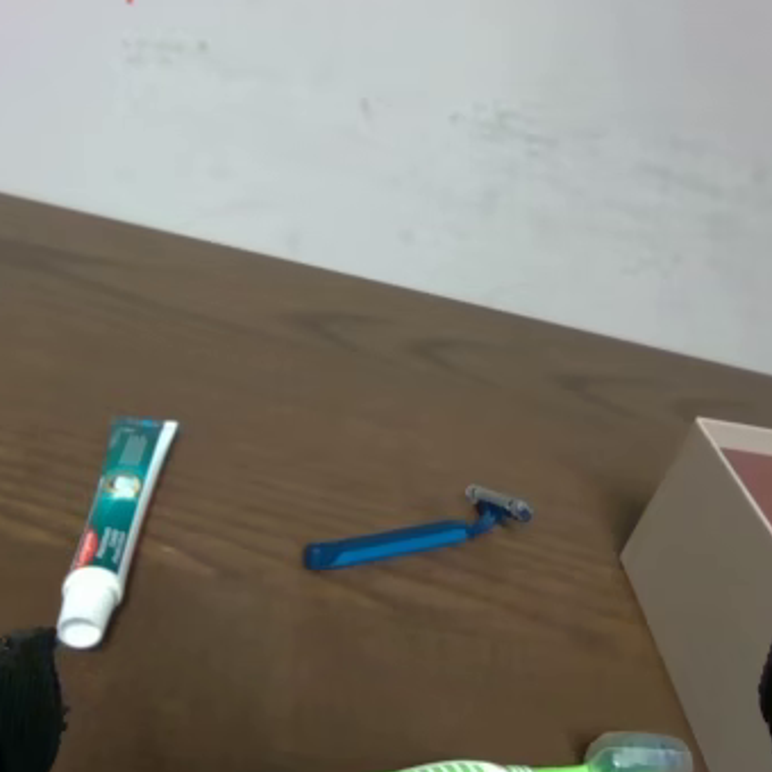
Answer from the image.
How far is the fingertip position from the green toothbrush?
21.6 centimetres
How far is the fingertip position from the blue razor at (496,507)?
30.0 centimetres
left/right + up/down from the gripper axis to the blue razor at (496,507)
5.2 centimetres to the right, 15.1 centimetres down
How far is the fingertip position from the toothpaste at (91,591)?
20.8 centimetres
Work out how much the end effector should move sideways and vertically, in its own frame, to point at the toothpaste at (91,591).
11.1 centimetres to the left, 10.8 centimetres down
